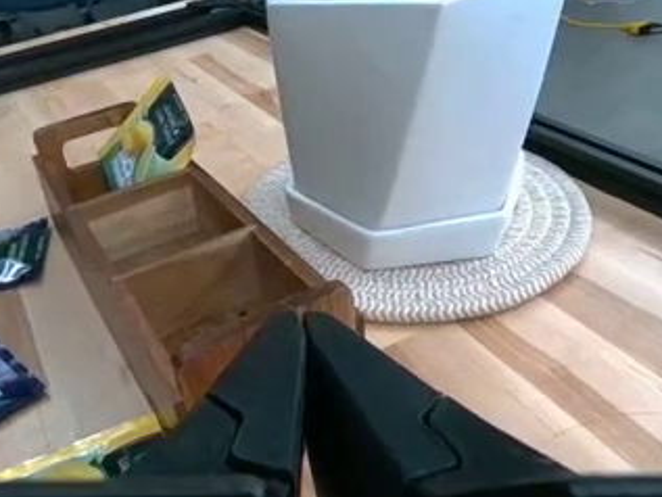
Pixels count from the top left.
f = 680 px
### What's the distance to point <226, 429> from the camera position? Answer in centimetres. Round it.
7 cm

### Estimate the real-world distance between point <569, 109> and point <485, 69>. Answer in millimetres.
2497 mm

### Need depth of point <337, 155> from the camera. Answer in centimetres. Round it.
32 cm

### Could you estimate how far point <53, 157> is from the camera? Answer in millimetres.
396 mm

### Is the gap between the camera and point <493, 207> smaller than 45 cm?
yes

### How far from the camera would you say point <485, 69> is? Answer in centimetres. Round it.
28 cm

